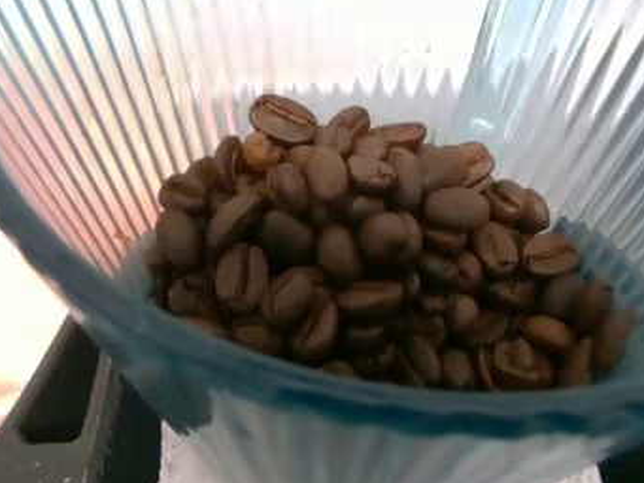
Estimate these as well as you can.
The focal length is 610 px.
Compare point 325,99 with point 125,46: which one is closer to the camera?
Point 125,46 is nearer.

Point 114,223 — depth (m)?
About 0.104 m from the camera.

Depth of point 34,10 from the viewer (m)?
It's 0.084 m away.

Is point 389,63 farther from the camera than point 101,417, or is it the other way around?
The farther one is point 389,63.

